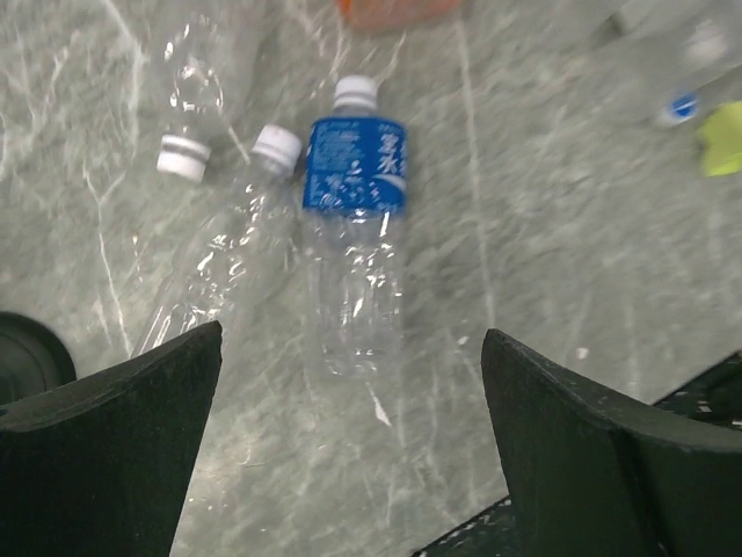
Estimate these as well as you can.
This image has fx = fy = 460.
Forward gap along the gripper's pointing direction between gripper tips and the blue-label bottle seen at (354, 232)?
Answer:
Around 6.8 in
